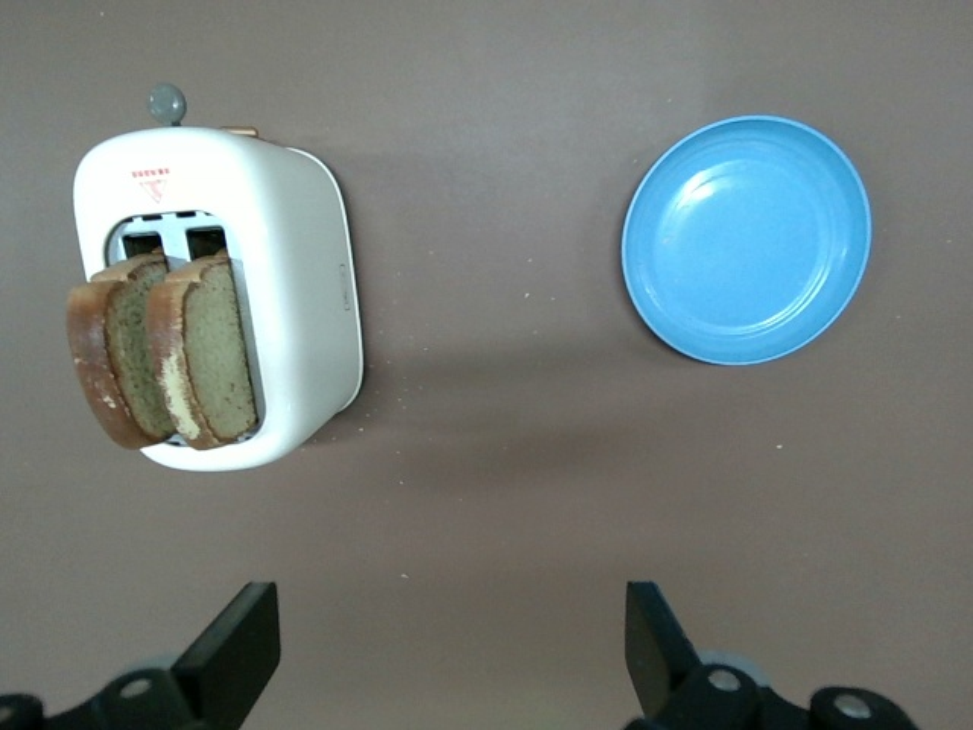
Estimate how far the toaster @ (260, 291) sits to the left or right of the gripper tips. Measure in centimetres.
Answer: left by 13.4
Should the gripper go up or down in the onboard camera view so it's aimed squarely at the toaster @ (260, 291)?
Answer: up
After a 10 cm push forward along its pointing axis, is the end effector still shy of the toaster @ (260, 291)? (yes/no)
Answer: yes
